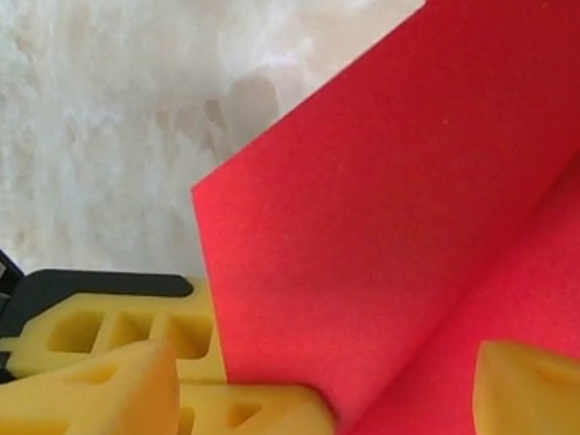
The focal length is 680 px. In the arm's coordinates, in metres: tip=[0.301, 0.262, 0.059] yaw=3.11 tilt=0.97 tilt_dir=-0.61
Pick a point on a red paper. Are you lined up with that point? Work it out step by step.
Red paper: at (348, 223)
Spot straight below the gripper: (516, 315)
Error right in the image: about -0.013 m
Error up in the image: about 0.019 m
Image right, in the arm's axes = (cos(yaw), sin(yaw)) = (cos(3.11), sin(3.11)) = (-1.000, 0.032)
Image up, in the arm's axes = (-sin(yaw), cos(yaw)) = (-0.032, -1.000)
Move = error right * image right + error up * image up = -0.013 * (-1.000, 0.032) + 0.019 * (-0.032, -1.000) = (0.012, -0.019) m
New position = tip + move = (0.301, 0.262) + (0.012, -0.019) = (0.313, 0.243) m
Length of the move = sqrt(0.012^2 + (-0.019)^2) = 0.022 m
Lined up (within 0.02 m)? 0.022 >= 0.02, so no
